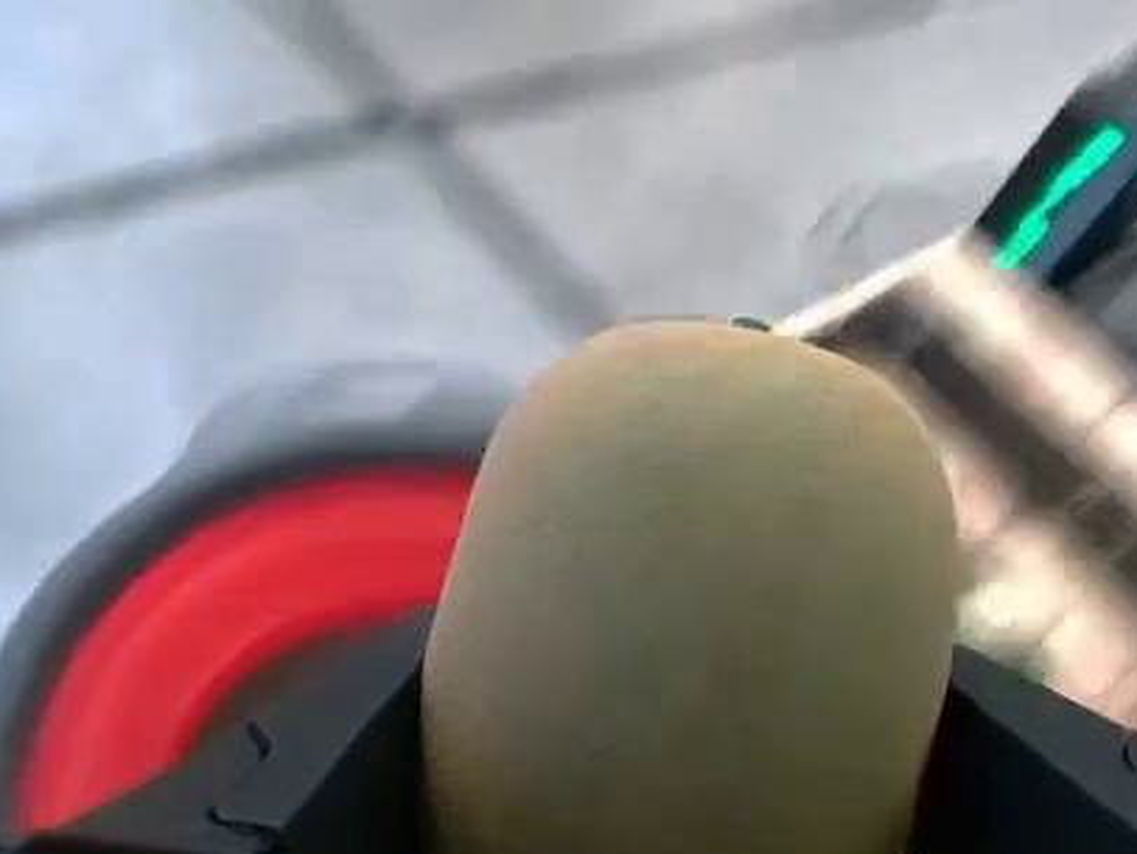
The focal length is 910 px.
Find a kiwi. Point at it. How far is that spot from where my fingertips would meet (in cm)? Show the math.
Where the fingertips would meet: at (661, 670), depth: about 11.0 cm
Kiwi: at (693, 662), depth: about 7.6 cm
Forward = object depth - fingertip depth = 7.6 - 11.0 = -3.4 cm
Right of the fingertips: about 0.0 cm
Down from the fingertips: about -0.6 cm
Straight-line distance = sqrt(forward^2 + right^2 + down^2) = sqrt((-3.4)^2 + 0.0^2 + (-0.6)^2) = 3.5 cm
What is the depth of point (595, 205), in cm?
204.0
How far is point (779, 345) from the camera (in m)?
0.09
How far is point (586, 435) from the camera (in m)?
0.08
